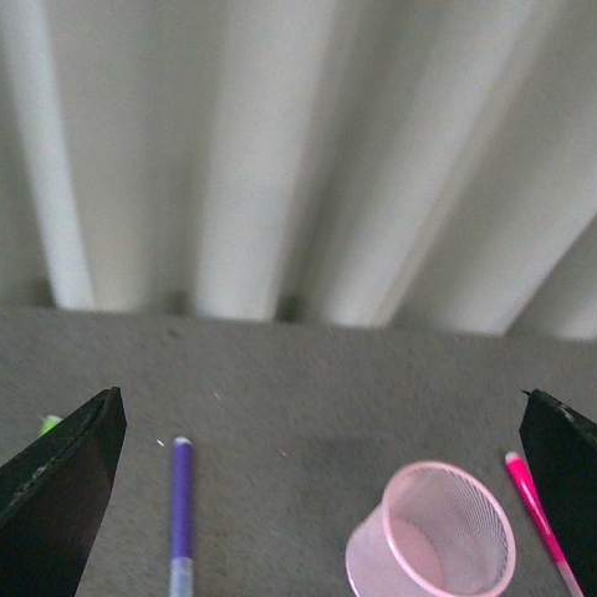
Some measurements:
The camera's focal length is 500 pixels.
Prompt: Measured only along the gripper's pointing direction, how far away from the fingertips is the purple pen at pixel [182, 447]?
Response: ~215 millimeters

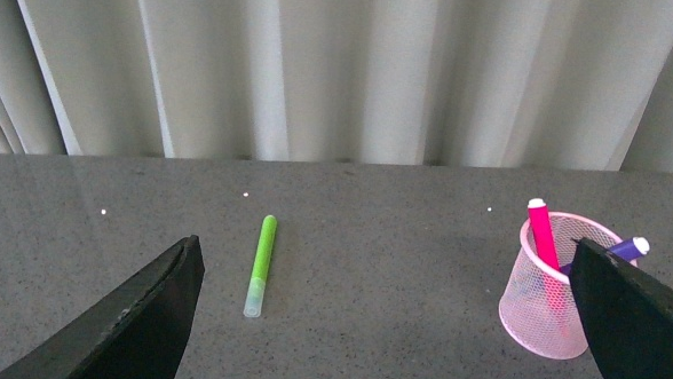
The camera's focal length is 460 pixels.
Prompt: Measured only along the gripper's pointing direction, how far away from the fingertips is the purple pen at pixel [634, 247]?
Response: ~200 millimeters

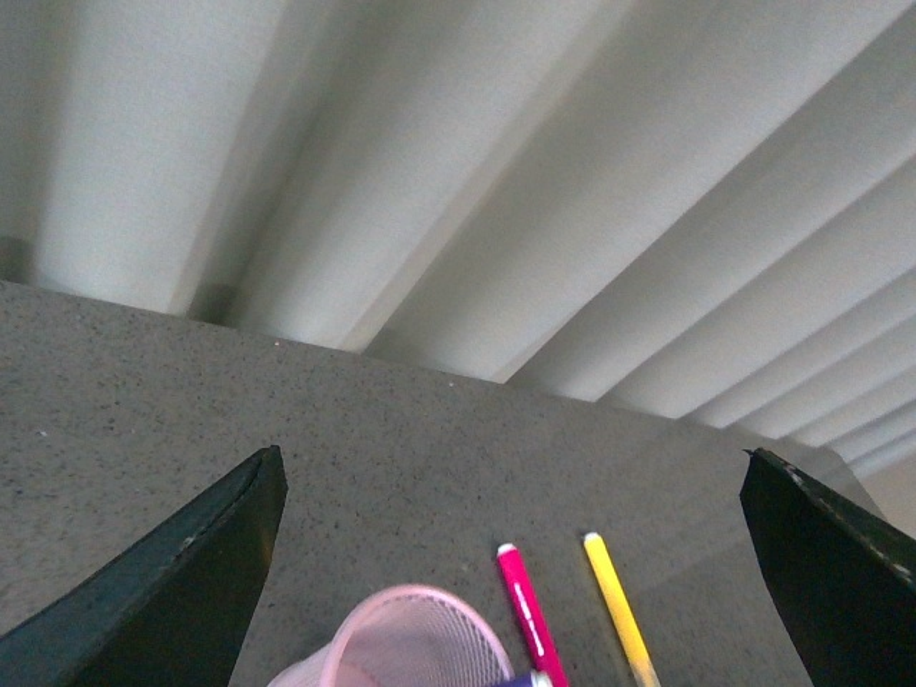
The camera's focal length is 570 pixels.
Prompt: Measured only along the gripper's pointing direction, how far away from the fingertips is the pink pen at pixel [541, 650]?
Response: ~144 millimeters

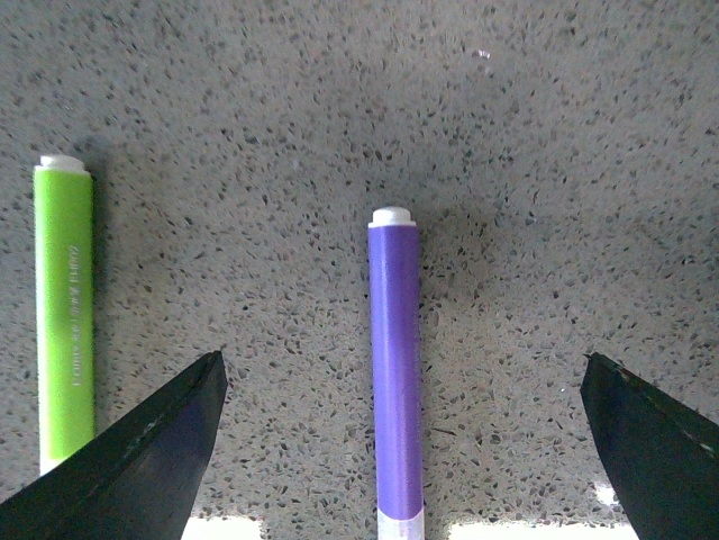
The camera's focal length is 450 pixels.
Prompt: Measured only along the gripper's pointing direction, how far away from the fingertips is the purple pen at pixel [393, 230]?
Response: ~47 millimeters

